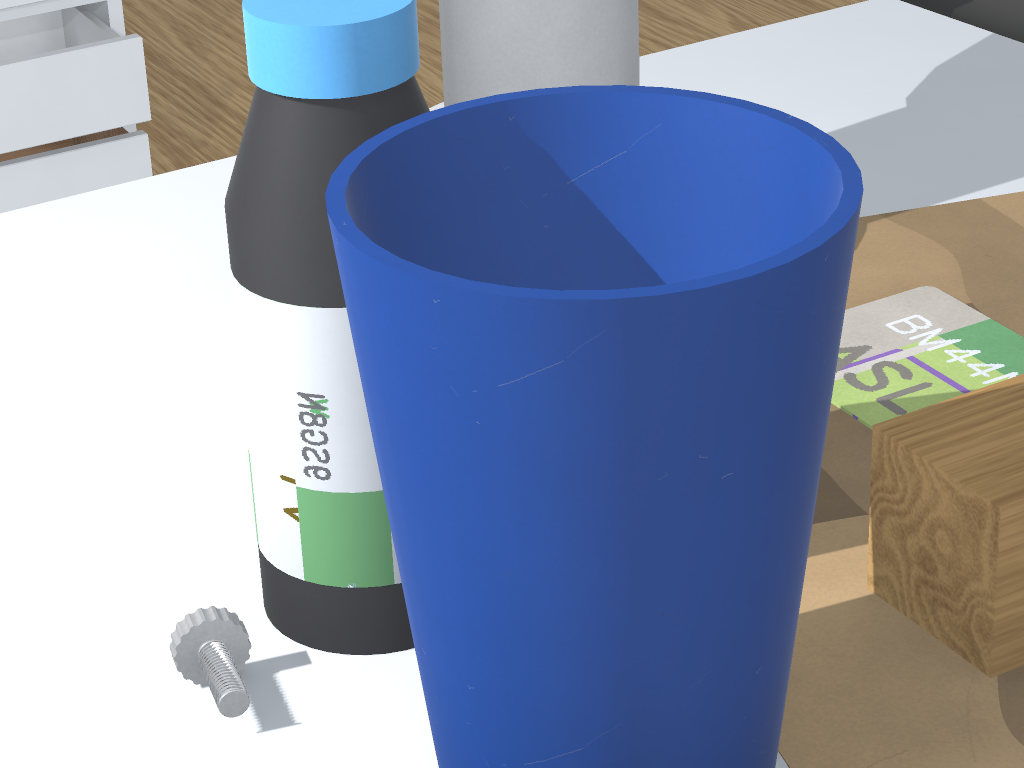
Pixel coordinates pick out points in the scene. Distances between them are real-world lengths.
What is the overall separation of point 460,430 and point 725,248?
73 mm

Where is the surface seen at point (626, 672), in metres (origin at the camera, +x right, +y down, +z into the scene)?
(0.018, 0.044, 0.388)

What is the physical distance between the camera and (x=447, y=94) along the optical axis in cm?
58.9

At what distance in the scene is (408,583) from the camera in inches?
15.92

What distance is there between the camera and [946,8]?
2.010 ft

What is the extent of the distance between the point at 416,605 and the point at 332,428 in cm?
5.6

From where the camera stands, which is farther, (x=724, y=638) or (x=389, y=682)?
(x=389, y=682)

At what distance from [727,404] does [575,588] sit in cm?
3.8

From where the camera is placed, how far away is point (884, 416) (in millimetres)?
544

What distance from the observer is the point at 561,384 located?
1.175ft

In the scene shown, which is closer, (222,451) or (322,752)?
(322,752)

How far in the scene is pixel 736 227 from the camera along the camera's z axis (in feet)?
1.372

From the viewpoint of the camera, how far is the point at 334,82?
42.6cm

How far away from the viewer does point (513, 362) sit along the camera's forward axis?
1.174 ft

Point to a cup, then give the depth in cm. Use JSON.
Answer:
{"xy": [599, 419], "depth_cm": 36.1}

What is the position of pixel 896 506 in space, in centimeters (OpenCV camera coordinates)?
(7.2, 2.3, 46.9)

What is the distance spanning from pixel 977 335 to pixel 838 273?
21.2cm

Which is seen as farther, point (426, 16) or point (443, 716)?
point (426, 16)
